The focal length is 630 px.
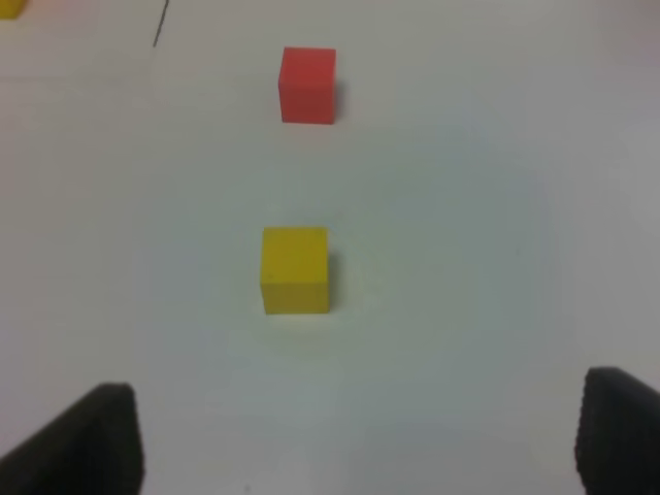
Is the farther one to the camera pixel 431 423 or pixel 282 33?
pixel 282 33

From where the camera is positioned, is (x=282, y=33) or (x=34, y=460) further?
(x=282, y=33)

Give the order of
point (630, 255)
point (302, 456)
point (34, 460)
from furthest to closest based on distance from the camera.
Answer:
point (630, 255), point (302, 456), point (34, 460)

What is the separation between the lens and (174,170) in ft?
1.483

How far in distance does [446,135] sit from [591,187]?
10.9cm

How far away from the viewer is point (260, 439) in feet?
1.110

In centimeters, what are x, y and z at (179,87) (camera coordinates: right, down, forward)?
(-12.1, -12.9, 50.4)

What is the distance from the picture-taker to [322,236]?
0.367 metres

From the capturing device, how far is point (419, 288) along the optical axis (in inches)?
15.57

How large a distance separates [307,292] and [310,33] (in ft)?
0.927

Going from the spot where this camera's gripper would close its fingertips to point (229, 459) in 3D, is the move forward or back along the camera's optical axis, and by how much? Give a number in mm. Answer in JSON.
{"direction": "forward", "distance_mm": 212}

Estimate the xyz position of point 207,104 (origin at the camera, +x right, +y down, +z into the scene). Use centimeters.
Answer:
(-9.7, -11.2, 49.3)

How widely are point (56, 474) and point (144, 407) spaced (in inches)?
10.75

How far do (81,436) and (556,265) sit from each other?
0.361 metres

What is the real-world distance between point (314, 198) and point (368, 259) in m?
0.063

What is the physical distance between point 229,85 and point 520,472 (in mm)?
354

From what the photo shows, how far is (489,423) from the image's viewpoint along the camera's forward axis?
1.132 feet

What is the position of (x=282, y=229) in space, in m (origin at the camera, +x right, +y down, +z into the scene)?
(-0.030, -0.011, 0.370)

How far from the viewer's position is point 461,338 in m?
0.375

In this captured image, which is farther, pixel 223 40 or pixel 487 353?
pixel 223 40

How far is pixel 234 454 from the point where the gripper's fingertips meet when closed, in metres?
0.234

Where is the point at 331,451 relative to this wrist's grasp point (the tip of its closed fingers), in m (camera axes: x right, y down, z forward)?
(-0.003, 0.078, 0.215)

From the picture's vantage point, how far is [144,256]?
408 mm

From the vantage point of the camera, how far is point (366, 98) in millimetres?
499

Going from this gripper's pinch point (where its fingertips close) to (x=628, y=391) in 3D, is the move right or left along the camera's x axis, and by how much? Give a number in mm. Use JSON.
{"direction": "right", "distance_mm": 46}

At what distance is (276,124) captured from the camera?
0.481m

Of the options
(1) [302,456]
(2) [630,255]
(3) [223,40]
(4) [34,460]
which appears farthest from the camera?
(3) [223,40]
